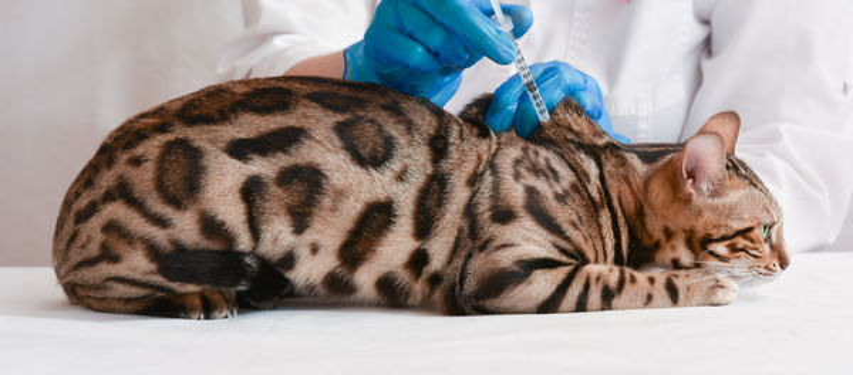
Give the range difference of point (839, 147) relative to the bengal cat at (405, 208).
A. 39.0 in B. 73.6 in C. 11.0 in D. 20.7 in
C. 11.0 in
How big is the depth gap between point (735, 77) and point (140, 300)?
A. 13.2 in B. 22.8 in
A. 13.2 in
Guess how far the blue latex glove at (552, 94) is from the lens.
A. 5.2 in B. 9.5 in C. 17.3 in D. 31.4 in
D. 31.4 in
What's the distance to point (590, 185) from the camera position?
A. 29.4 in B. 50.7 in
A. 29.4 in
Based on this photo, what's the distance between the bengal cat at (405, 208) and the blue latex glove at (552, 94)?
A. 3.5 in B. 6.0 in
B. 6.0 in
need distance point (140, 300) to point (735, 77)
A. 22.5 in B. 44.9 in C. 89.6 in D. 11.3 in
A. 22.5 in
